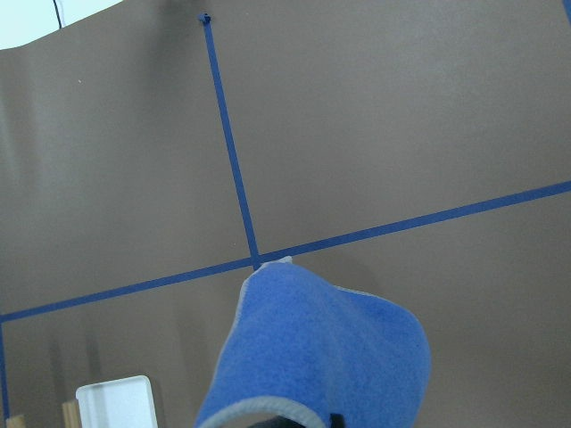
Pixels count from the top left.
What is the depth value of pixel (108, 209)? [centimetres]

Around 56.1 centimetres.

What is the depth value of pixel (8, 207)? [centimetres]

Around 61.0 centimetres.

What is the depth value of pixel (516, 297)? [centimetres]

Around 41.4 centimetres.

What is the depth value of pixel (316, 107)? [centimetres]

Around 49.6 centimetres.

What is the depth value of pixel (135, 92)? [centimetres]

Around 57.0 centimetres.

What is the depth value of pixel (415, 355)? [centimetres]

Around 24.5 centimetres.

